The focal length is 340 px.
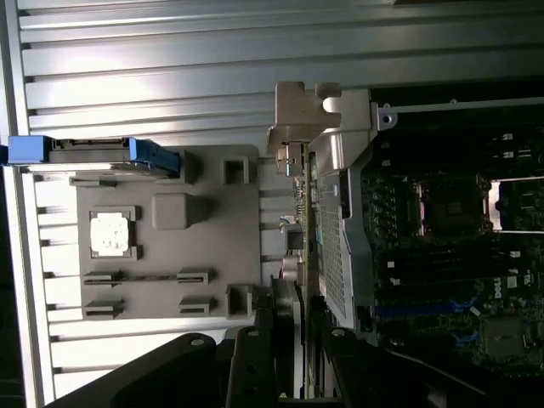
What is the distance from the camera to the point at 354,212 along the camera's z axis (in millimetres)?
258

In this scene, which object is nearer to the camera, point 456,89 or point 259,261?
point 456,89

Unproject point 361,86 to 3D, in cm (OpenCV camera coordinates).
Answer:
(11.1, -14.9, 40.7)

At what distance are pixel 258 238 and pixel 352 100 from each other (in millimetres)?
214

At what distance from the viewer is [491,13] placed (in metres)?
0.404

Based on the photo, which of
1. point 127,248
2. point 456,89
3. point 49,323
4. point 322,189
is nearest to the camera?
point 456,89

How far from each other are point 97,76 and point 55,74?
0.052 m

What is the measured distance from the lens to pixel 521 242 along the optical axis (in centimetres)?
39.8

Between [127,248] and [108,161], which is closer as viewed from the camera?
[108,161]

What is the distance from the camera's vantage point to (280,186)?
0.410m

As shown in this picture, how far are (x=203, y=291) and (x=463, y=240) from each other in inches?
12.49

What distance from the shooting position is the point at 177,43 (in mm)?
404

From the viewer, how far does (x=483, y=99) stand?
0.243 metres

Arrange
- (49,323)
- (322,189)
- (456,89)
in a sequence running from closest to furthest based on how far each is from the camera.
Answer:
(456,89)
(322,189)
(49,323)

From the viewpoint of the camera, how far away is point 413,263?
393mm

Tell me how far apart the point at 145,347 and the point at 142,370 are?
1.234 ft

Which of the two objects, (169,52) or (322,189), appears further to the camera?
(169,52)

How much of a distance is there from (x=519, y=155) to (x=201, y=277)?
40.4 centimetres

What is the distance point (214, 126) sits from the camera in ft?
1.337

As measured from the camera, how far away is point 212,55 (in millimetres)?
405

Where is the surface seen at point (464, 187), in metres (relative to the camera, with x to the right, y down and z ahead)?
(0.229, -0.025, 0.394)

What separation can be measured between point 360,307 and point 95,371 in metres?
0.359

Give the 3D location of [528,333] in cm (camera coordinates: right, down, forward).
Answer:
(31.2, 15.2, 40.1)
